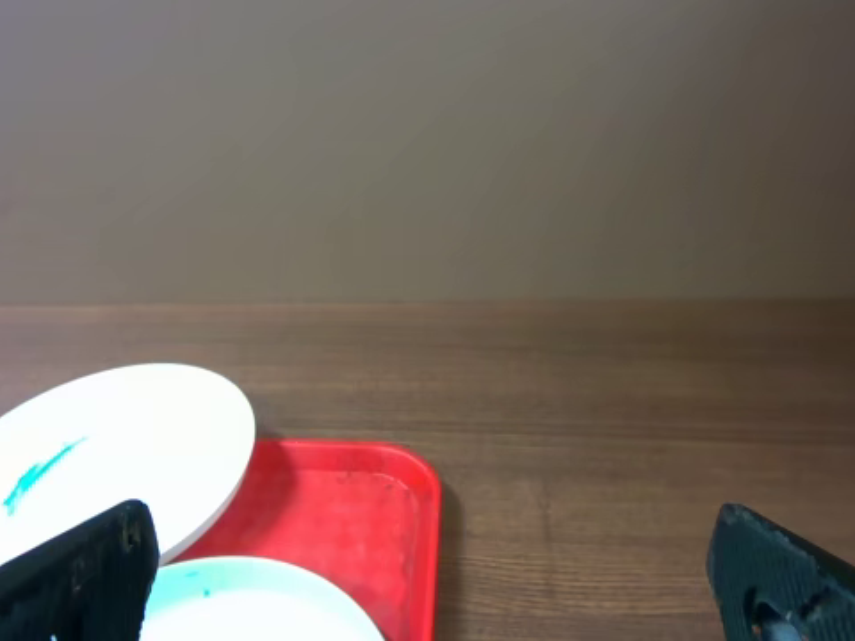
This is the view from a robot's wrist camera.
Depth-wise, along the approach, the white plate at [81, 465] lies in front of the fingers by 0.23 m.
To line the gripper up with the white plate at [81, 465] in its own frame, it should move 0.23 m to the left and 0.17 m down.
